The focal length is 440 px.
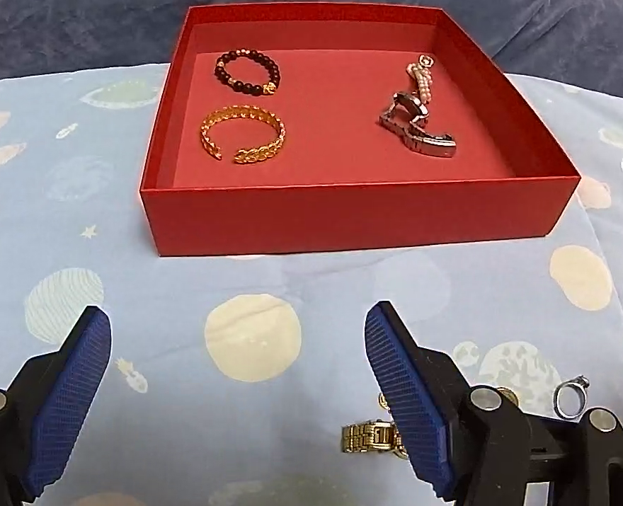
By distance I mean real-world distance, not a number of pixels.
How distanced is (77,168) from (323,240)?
0.176 m

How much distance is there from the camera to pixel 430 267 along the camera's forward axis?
0.236 metres

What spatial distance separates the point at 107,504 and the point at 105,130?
25.6cm

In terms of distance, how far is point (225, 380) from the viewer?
191mm

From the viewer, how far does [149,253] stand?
22.9 centimetres

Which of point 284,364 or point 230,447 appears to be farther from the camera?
point 284,364

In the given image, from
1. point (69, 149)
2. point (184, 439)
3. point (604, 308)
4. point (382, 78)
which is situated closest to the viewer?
point (184, 439)

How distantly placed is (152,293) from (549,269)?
0.227 metres

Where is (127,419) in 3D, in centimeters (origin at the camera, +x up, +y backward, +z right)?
(-7.6, -17.3, -7.8)

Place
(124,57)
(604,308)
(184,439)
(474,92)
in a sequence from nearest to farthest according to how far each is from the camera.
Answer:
(184,439) < (604,308) < (474,92) < (124,57)

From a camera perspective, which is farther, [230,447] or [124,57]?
[124,57]

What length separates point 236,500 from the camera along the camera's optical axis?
6.20 inches

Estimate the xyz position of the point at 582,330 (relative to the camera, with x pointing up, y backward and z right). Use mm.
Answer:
(-48, -214, 156)

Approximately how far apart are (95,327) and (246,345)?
0.344ft

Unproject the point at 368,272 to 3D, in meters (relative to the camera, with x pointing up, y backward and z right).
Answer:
(-0.011, -0.231, 0.030)

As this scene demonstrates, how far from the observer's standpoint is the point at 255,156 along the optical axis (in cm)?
27.6

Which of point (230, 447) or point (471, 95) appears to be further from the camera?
point (471, 95)

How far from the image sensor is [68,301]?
205 mm

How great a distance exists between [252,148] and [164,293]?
4.39 inches

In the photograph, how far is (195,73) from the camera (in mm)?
344

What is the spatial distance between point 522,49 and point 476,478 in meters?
0.905

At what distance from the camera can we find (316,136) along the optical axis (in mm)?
299

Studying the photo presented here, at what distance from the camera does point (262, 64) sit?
1.166ft
